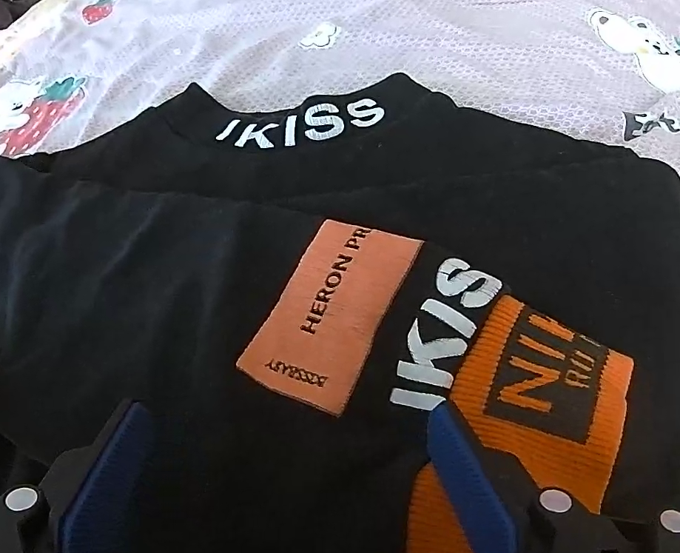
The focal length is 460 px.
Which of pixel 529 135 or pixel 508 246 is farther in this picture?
pixel 529 135

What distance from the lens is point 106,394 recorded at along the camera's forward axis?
140 millimetres

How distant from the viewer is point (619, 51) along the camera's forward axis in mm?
263

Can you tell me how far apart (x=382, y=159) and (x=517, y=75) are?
125mm

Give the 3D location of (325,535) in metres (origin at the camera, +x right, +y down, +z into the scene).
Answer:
(-0.002, 0.066, 0.103)

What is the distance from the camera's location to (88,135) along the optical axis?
282 millimetres

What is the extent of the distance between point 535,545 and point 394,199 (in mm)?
146

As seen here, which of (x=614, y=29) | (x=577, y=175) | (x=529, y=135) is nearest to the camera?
(x=577, y=175)

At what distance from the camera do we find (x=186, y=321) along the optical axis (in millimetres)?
158

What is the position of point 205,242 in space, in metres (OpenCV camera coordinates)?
(-0.056, -0.014, 0.183)

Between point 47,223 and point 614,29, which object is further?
point 614,29

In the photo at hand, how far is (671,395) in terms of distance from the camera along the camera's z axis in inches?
4.66

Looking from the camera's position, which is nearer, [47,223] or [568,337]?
[568,337]

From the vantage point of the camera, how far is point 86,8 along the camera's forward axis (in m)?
0.479

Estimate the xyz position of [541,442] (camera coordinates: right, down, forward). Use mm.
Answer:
(55, 43, 107)

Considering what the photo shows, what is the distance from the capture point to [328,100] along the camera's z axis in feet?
0.761

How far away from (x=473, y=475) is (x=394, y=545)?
0.110 ft

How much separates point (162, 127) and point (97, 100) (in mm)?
129

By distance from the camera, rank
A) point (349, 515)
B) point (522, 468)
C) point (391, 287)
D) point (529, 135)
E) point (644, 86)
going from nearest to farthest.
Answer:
point (522, 468) → point (349, 515) → point (391, 287) → point (529, 135) → point (644, 86)

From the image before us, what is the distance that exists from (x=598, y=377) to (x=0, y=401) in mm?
215

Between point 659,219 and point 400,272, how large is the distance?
0.120 metres

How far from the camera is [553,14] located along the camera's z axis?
0.993 ft

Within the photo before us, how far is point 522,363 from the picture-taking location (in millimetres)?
125
